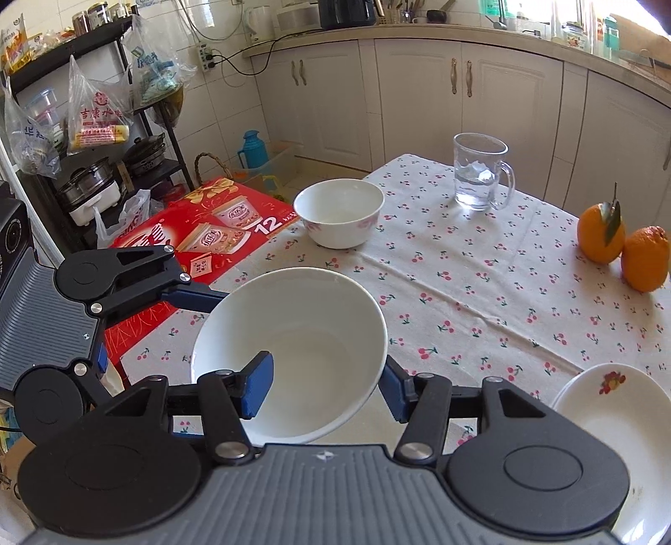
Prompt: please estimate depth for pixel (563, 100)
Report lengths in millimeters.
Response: ~639 millimetres

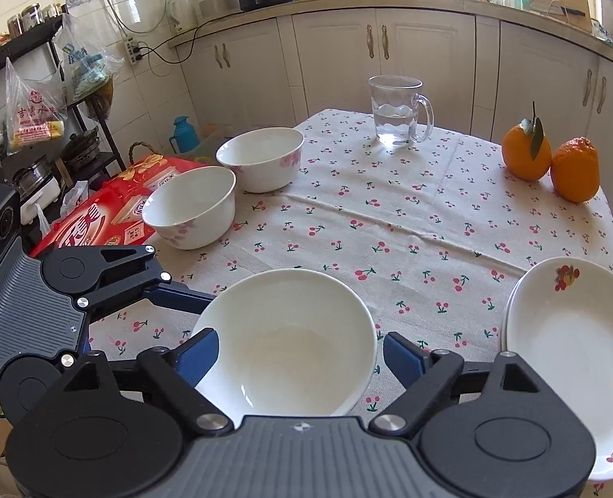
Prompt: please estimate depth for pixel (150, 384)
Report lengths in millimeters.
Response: ~71 millimetres

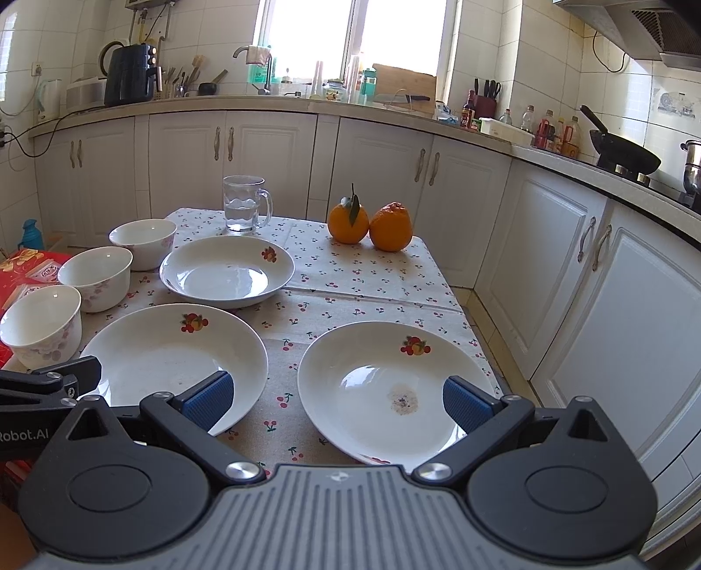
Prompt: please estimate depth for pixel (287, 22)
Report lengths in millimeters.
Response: ~1287 millimetres

